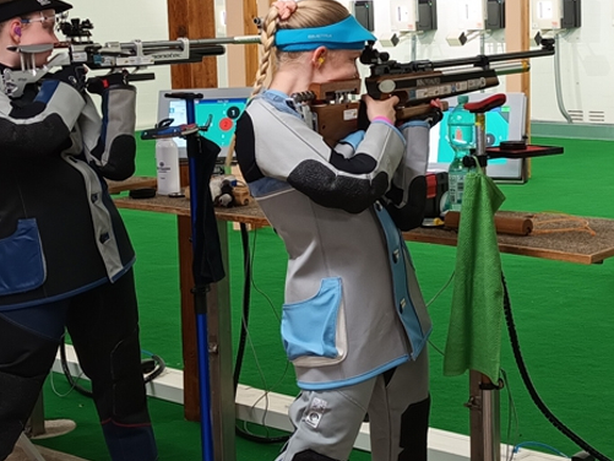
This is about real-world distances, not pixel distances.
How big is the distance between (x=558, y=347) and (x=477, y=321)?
113 inches

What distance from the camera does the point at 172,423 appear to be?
4895mm

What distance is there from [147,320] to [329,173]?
4.07m

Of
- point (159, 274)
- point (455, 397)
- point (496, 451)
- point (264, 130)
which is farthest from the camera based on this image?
point (159, 274)

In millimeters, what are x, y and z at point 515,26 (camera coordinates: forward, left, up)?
(10832, -1934, 1893)

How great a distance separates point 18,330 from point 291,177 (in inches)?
49.3

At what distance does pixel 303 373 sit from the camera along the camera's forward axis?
2852 mm

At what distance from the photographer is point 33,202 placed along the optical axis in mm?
3473

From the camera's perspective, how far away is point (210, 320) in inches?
160

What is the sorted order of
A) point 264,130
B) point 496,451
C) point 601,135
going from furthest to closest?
point 601,135
point 496,451
point 264,130

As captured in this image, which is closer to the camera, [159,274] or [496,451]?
[496,451]

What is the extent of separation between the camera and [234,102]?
15.3 ft

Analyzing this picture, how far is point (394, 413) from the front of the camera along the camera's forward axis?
2959 millimetres

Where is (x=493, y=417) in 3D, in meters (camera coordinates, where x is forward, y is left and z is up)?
(3.29, -0.52, -0.52)

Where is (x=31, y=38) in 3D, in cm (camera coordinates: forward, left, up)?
(348, 81, 57)

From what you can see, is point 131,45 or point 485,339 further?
point 131,45

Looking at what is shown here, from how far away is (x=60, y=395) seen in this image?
5.36 metres

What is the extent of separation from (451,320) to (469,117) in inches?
125

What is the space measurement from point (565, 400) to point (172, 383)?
66.0 inches

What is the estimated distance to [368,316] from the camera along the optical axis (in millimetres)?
2772

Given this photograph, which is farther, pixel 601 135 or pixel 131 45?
pixel 601 135

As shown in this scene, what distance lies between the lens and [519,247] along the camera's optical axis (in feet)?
10.5

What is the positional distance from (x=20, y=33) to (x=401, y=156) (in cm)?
132
